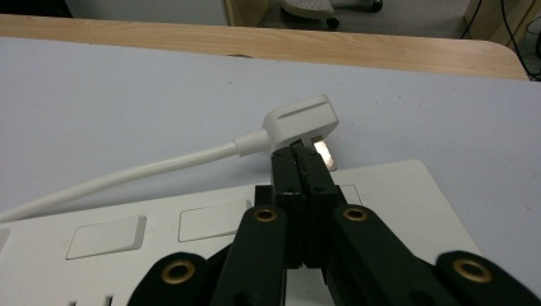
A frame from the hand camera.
line length the point at column 406, row 35 to the white plug at column 301, row 121: 164.0 cm
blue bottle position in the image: No blue bottle visible
the point at column 190, row 198 depth (from camera): 11.8 cm
the point at column 537, row 168 camera distance: 14.3 cm
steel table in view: NO
